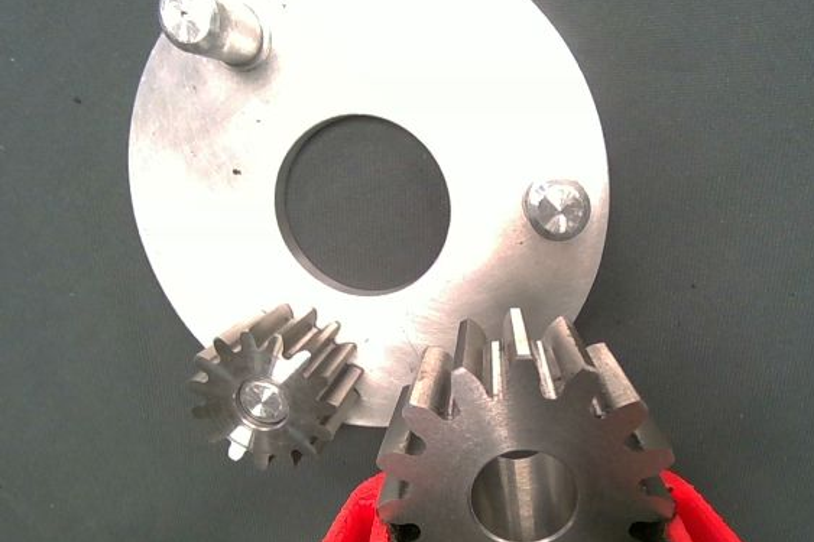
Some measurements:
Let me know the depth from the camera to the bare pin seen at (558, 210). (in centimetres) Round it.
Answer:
about 15 cm
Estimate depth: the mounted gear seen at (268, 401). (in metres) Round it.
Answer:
about 0.15 m
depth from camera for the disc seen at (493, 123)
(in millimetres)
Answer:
about 143 mm
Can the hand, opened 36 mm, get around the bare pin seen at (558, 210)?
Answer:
yes
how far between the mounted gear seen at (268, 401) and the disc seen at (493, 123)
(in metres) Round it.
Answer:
about 0.09 m
